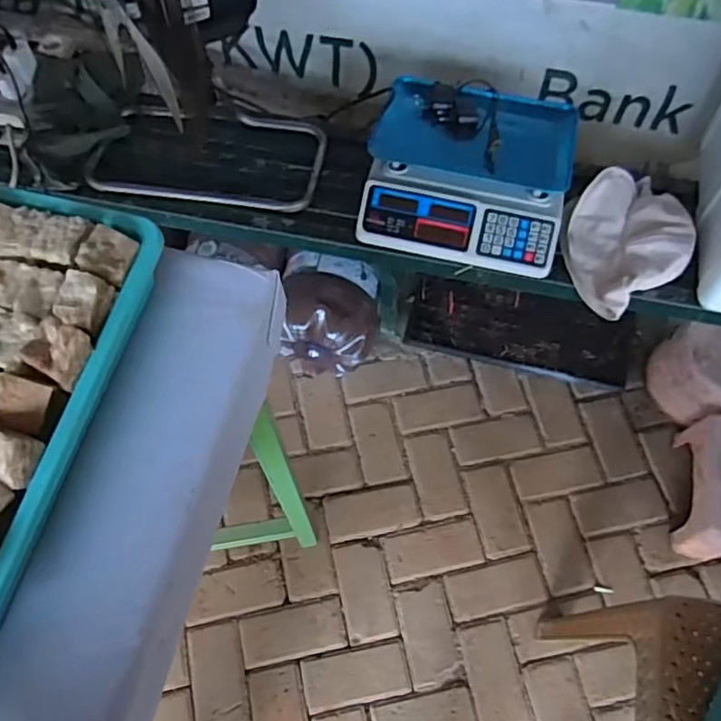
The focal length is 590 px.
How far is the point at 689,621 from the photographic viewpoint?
2.372ft

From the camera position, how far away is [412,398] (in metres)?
1.369

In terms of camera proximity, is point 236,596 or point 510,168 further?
point 236,596

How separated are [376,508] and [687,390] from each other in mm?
698

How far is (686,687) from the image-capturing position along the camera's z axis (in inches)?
27.04

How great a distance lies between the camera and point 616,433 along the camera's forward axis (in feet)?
4.306

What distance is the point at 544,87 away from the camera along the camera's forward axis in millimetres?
1248

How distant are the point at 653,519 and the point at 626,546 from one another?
8.6 centimetres

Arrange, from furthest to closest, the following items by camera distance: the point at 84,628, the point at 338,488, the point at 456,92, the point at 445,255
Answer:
the point at 338,488, the point at 456,92, the point at 445,255, the point at 84,628

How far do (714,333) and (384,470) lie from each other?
2.465 ft

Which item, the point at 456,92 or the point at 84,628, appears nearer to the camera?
the point at 84,628

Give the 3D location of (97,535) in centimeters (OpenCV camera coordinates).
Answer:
(-18.4, 12.3, 40.6)

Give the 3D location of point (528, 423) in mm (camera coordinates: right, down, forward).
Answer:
(385, 149, 1336)

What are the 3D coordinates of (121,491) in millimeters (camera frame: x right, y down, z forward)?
(-170, 95, 417)

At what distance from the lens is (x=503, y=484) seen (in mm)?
1257

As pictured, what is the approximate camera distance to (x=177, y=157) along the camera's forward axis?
1.162 metres

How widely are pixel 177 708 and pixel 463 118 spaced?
46.59 inches

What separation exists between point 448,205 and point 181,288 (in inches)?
23.74

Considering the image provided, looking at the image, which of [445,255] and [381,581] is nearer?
[445,255]

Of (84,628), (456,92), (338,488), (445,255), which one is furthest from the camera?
(338,488)

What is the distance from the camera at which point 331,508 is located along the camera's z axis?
1231 millimetres

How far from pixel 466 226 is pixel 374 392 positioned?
1.672 ft

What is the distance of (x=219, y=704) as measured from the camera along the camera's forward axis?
1.048 metres
